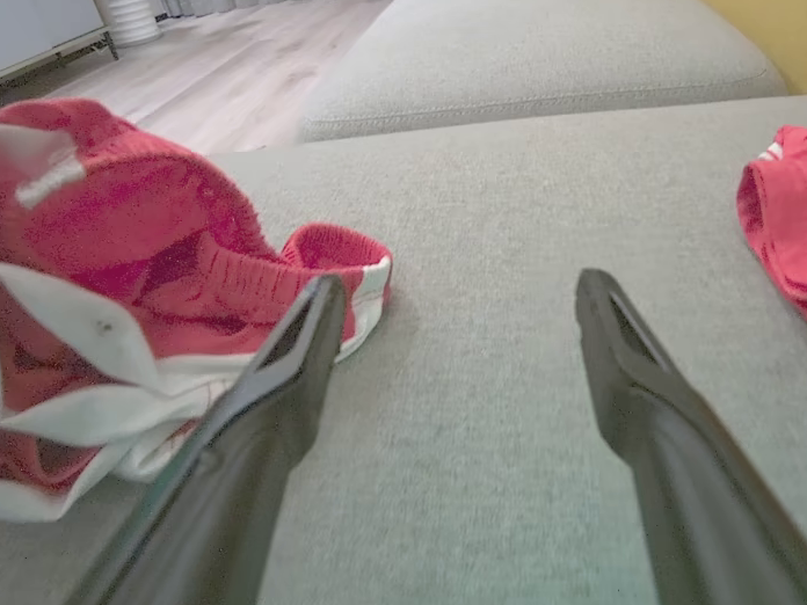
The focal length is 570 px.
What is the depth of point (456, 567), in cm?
16.3
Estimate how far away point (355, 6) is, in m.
3.188
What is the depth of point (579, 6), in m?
0.771
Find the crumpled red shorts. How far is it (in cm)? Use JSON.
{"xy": [91, 246], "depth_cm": 18.9}
